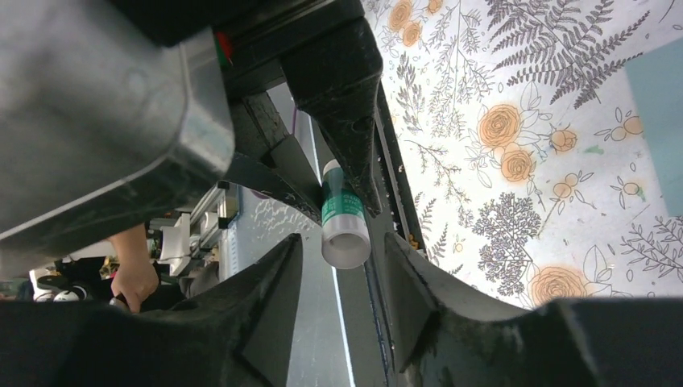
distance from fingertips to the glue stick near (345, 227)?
0.014 m
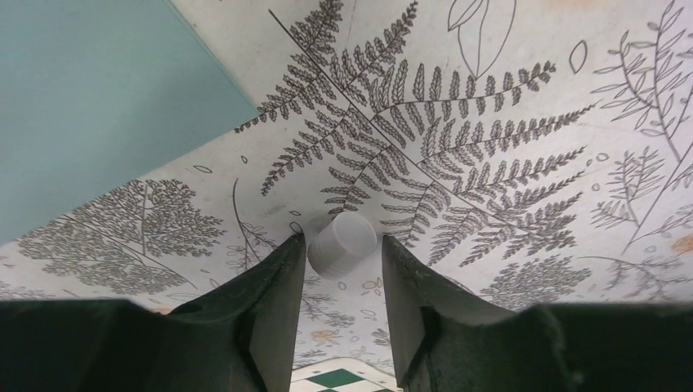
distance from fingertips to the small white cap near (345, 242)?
0.011 m
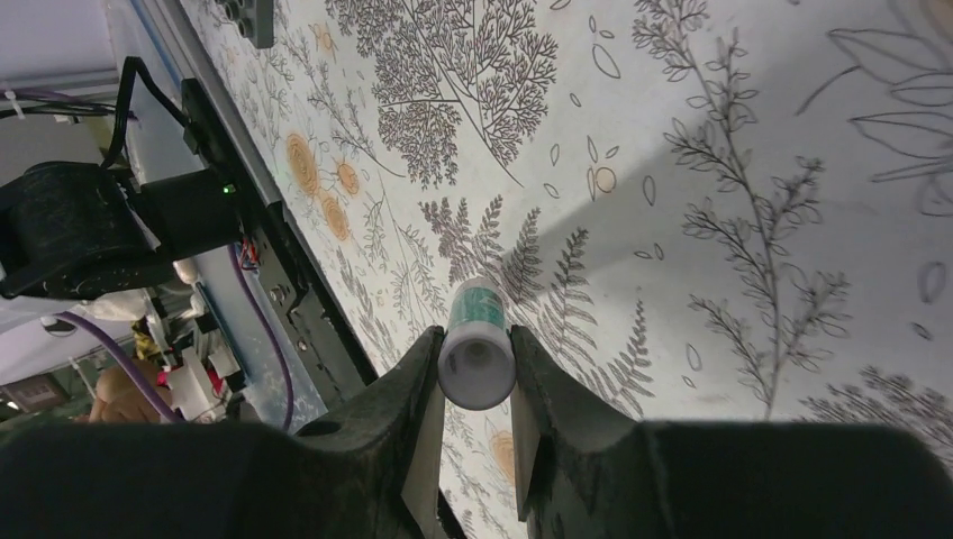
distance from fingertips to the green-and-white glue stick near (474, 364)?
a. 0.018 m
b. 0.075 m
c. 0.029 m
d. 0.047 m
c. 0.029 m
